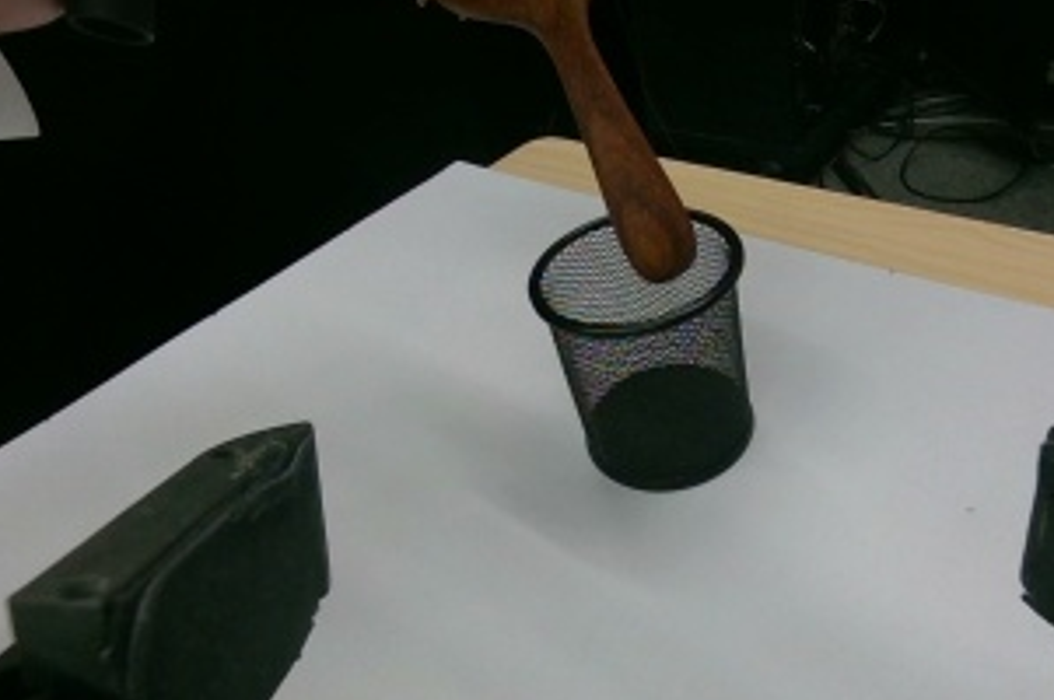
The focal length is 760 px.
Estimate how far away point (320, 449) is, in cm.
42.3
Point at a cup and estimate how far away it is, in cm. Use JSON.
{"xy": [649, 344], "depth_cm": 29.0}
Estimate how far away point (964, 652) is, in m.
0.268
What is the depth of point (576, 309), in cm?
34.7
